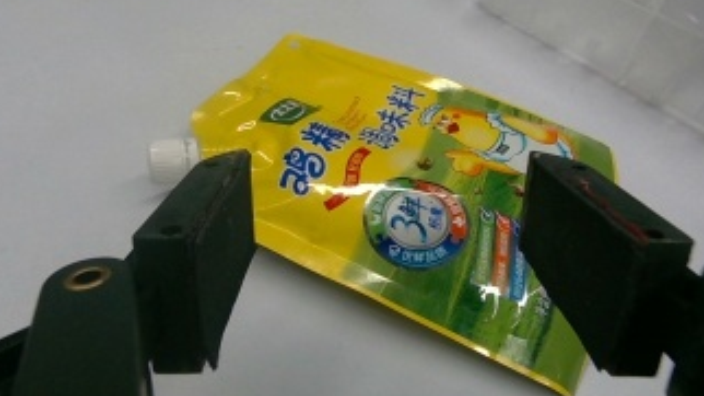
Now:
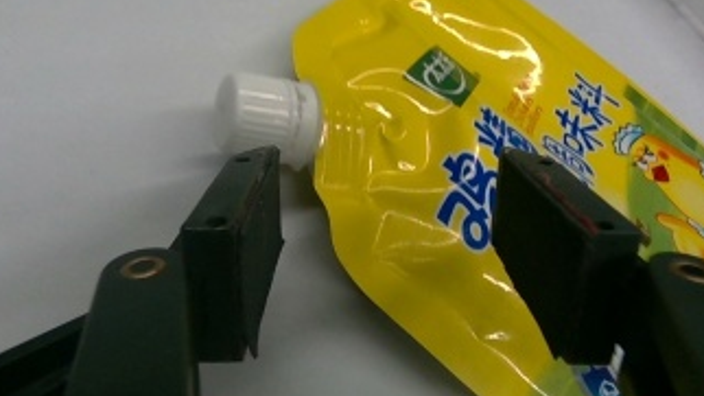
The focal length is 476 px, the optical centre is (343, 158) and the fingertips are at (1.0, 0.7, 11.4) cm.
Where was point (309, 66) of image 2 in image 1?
[202, 130]
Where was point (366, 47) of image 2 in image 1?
[239, 110]
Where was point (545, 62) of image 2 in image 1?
[369, 84]
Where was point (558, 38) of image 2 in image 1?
[382, 67]
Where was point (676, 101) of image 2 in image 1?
[500, 81]
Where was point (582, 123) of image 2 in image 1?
[397, 114]
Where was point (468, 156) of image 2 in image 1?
[296, 149]
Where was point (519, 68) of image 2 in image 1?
[348, 94]
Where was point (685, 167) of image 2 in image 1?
[473, 119]
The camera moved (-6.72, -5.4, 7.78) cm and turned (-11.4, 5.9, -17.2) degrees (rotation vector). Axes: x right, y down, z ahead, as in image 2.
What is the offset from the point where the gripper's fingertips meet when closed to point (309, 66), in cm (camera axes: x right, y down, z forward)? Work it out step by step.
Same point in image 1: (202, 130)
Lens distortion: small
With the camera's turn undone = (202, 130) rotated by (11.4, -5.9, 17.2) degrees = (171, -21)
Parallax in x = 171 - 309 = -138 px
Pixels from centre = 171 - 343 = -172 px
Depth = (focal length · move right - pixels from centre · move ahead) / parallax = (476 · (-6.72) - (-172) · 7.78) / (-138) = (-3198.72 - (-1338.16)) / (-138) = -1860.56 / (-138) = 13.5 cm
Right of the camera = (x - centre x) · depth / focal length = (309 - 343) · 13.5 / 476 = -1.0 cm
Down from the camera = (y - centre y) · depth / focal length = (66 - 158) · 13.5 / 476 = -2.6 cm
From the fingertips = (right, down, depth) - fingertips = (-1.0, -2.6, 13.5) - (1.0, 0.7, 11.4) = (-2.0, -3.3, 2.1) cm
Between the fingers? no
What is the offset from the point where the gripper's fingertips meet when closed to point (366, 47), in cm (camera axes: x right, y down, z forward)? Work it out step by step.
Same point in image 1: (239, 110)
Lens distortion: small
With the camera's turn undone = (239, 110) rotated by (11.4, -5.9, 17.2) degrees = (216, -30)
Parallax in x = 216 - 366 = -150 px
Pixels from centre = 216 - 343 = -127 px
Depth = (focal length · move right - pixels from centre · move ahead) / parallax = (476 · (-6.72) - (-127) · 7.78) / (-150) = (-3198.72 - (-988.06)) / (-150) = -2210.66 / (-150) = 14.7 cm
Right of the camera = (x - centre x) · depth / focal length = (366 - 343) · 14.7 / 476 = 0.7 cm
Down from the camera = (y - centre y) · depth / focal length = (47 - 158) · 14.7 / 476 = -3.4 cm
From the fingertips = (right, down, depth) - fingertips = (0.7, -3.4, 14.7) - (1.0, 0.7, 11.4) = (-0.3, -4.1, 3.3) cm
Between the fingers? no
